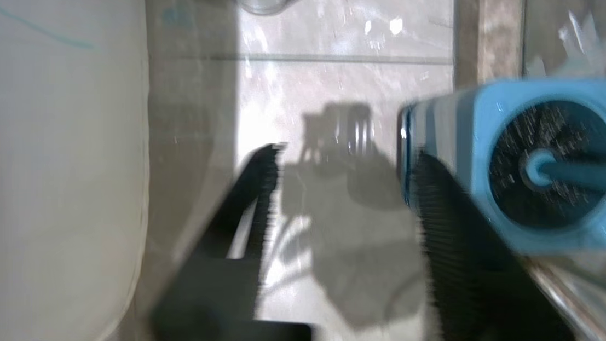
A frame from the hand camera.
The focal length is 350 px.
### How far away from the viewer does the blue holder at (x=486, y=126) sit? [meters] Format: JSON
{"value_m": 0.183}

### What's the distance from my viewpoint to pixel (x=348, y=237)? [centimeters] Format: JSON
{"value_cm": 34.3}

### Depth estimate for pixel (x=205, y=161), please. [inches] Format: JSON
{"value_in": 11.5}

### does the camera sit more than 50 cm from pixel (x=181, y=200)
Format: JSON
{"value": false}

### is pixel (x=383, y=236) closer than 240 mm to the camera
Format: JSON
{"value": false}

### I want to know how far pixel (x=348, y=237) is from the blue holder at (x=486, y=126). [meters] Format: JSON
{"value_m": 0.190}

